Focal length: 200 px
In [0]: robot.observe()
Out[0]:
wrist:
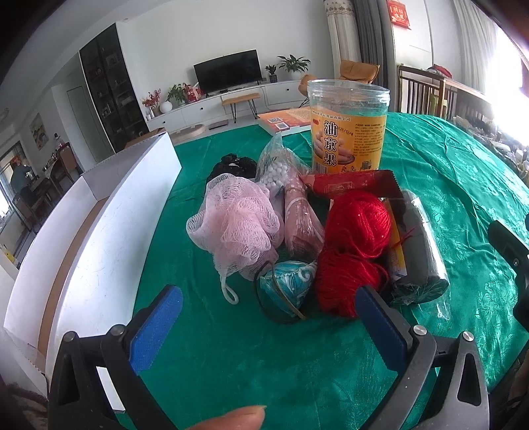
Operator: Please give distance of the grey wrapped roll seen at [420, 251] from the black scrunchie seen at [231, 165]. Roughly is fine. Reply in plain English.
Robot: The straight-line distance between the grey wrapped roll seen at [420, 251] and the black scrunchie seen at [231, 165] is 31 centimeters.
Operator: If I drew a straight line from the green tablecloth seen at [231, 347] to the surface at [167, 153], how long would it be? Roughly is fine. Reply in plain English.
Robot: Taking depth into account, the green tablecloth seen at [231, 347] and the surface at [167, 153] are 40 centimeters apart.
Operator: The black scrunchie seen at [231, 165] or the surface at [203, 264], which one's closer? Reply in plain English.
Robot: In the comparison between the surface at [203, 264] and the black scrunchie seen at [231, 165], the closer to the camera is the surface at [203, 264].
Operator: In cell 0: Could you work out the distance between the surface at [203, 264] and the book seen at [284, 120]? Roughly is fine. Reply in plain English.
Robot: In the real scene, the surface at [203, 264] and the book seen at [284, 120] are separated by 45 centimeters, point to point.
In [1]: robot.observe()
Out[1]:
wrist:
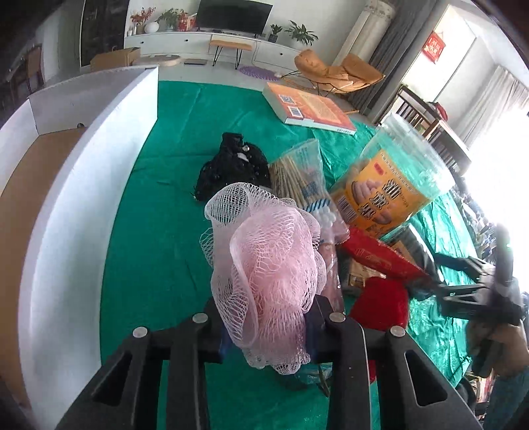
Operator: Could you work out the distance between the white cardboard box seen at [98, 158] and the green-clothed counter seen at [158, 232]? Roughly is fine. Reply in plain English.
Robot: The distance of the white cardboard box seen at [98, 158] from the green-clothed counter seen at [158, 232] is about 10 centimeters.
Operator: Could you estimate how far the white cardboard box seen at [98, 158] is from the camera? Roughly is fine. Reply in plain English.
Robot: The z-distance from the camera to the white cardboard box seen at [98, 158] is 13 centimeters.
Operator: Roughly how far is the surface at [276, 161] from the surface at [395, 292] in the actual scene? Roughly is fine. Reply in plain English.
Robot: Straight-line distance, the surface at [276, 161] to the surface at [395, 292]: 21 centimeters.
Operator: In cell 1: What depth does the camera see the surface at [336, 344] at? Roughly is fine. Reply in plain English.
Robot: The range from the camera to the surface at [336, 344] is 7 centimeters.
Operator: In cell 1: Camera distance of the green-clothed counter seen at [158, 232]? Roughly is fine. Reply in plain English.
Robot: The range from the camera to the green-clothed counter seen at [158, 232] is 20 centimeters.
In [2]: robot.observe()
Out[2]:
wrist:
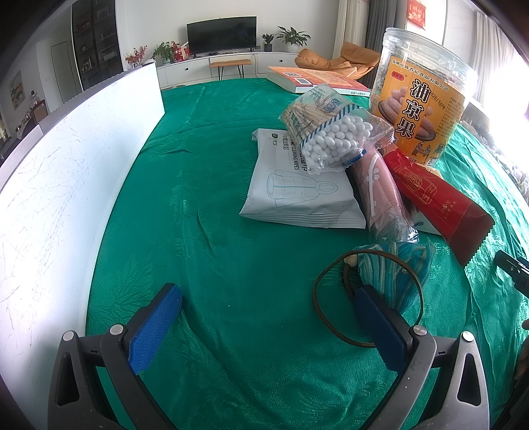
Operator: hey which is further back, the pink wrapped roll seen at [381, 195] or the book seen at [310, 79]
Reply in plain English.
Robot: Seen from the camera, of the pink wrapped roll seen at [381, 195] and the book seen at [310, 79] the further one is the book.
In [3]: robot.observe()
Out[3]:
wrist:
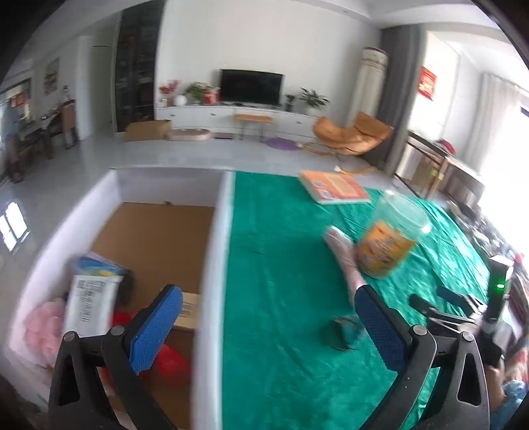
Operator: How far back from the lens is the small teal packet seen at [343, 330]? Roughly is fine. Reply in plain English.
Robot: The z-distance from the camera to the small teal packet seen at [343, 330] is 26 centimeters.
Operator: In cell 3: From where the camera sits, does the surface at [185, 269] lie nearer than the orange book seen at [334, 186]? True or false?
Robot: True
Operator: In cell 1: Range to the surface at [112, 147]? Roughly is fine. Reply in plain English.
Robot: The surface at [112, 147] lies at roughly 15 centimeters from the camera.
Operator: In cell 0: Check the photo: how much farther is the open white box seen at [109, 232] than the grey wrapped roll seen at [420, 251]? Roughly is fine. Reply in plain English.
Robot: Compared with the grey wrapped roll seen at [420, 251], the open white box seen at [109, 232] is farther from the lens by 6 centimeters.
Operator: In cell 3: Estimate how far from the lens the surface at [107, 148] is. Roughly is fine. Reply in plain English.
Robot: The depth of the surface at [107, 148] is 202 centimeters.
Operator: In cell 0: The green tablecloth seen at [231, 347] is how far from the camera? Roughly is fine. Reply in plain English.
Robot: Measured from the camera, the green tablecloth seen at [231, 347] is 17 centimeters away.
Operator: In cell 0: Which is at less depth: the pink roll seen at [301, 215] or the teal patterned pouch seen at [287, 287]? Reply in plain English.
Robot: Of the pink roll seen at [301, 215] and the teal patterned pouch seen at [287, 287], the one in front from the camera's view is the teal patterned pouch.
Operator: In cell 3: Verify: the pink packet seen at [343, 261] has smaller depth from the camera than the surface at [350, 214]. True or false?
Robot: True
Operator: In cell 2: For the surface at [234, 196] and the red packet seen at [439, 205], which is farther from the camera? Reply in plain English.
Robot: Given the surface at [234, 196] and the red packet seen at [439, 205], the farther one from the lens is the surface at [234, 196].
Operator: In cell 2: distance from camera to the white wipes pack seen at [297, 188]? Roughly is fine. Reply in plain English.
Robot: In camera coordinates, the white wipes pack seen at [297, 188] has a depth of 14 centimeters.
